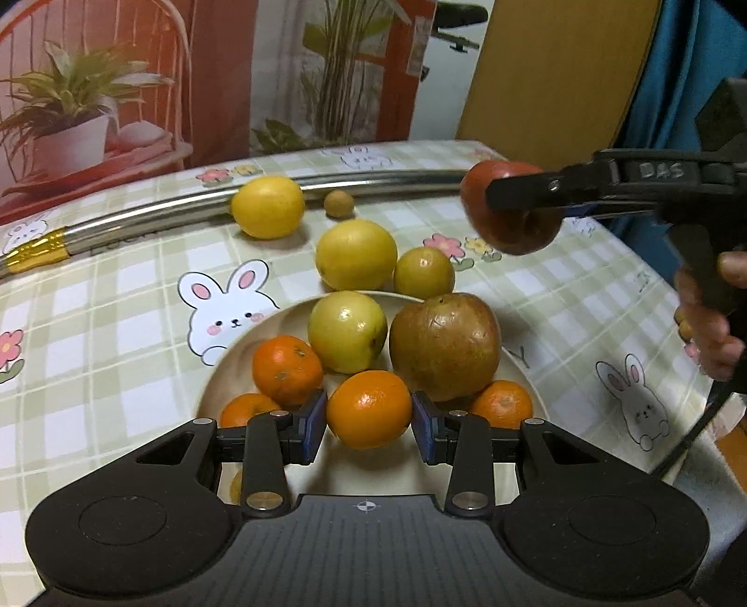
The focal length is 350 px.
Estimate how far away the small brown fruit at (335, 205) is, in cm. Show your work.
Physical span: about 2.9 cm
Endpoints: (323, 206), (354, 204)
Span in the image = sqrt((354 - 323)^2 + (206 - 204)^2) = 31 px
Depth = focal length * physical span / span in the image = 350 * 2.9 / 31 = 32.7 cm
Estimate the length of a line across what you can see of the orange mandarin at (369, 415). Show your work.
Physical span: about 3.2 cm
Endpoints: (361, 372), (376, 447)
Span in the image = sqrt((376 - 361)^2 + (447 - 372)^2) = 76 px
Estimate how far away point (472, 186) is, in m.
0.180
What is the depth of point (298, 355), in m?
0.173
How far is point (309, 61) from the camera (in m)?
0.504
